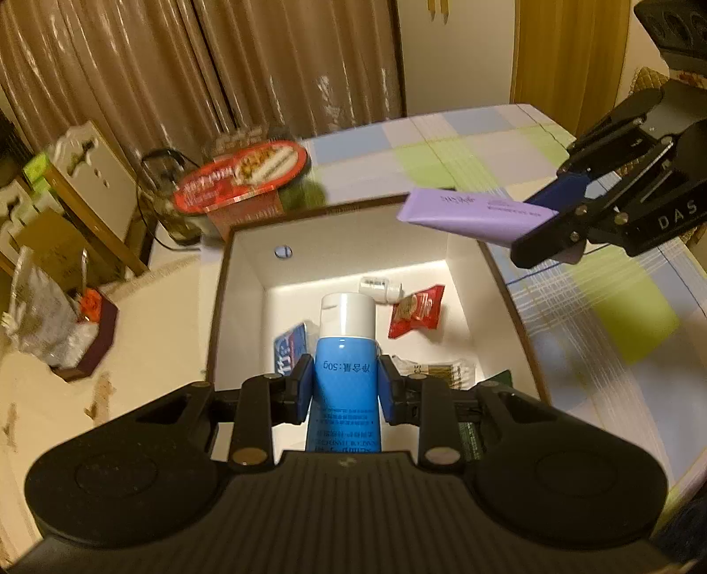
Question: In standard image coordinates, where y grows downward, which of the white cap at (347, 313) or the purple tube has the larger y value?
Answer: The white cap.

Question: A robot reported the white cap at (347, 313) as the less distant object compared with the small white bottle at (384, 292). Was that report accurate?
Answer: Yes.

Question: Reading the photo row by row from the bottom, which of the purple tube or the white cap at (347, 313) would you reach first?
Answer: The white cap.

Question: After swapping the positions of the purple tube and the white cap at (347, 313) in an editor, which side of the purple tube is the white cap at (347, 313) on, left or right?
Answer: Right.

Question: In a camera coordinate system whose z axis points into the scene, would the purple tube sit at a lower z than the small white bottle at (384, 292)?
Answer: Yes.

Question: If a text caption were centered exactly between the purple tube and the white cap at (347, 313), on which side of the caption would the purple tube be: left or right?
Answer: Right.

